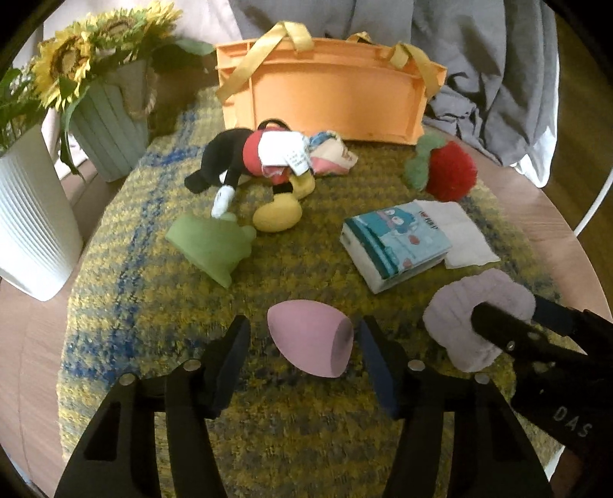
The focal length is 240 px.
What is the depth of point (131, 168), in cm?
25.6
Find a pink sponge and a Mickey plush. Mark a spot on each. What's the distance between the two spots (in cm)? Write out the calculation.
Pink sponge: at (310, 343), depth ~ 10.9 cm
Mickey plush: at (252, 161), depth ~ 15.9 cm
Difference in the image plane ~ 11.9 cm
Depth difference = 15.9 - 10.9 = 5.0 cm
Total distance = sqrt(difference in the image plane**2 + depth difference**2) = sqrt(11.9**2 + 5.0**2) = 12.9 cm
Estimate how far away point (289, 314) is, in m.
0.118
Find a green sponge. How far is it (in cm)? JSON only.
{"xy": [210, 245], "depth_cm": 12.6}
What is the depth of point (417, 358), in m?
0.127
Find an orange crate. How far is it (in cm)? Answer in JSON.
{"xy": [329, 100], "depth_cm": 23.7}
